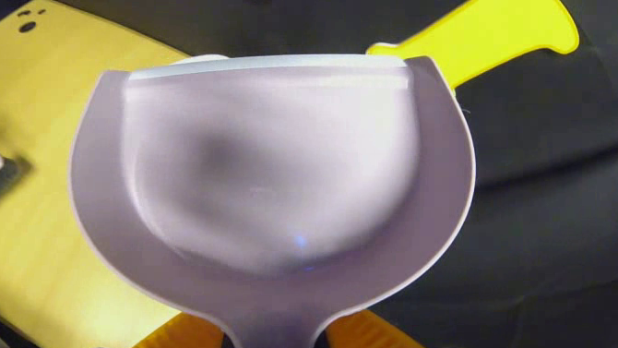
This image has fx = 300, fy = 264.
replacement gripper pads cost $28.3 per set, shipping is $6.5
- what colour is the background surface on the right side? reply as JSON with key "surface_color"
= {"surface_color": "black"}
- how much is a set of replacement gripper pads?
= A set of replacement gripper pads costs $28.3.
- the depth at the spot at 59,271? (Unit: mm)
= 306
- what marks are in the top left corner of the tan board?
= There are a few dark, roundish spots in that corner.
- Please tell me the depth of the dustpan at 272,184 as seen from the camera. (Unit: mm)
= 168
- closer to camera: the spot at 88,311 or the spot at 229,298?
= spot at 229,298
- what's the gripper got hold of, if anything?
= It appears to be holding a pale purple dustpan by its handle.
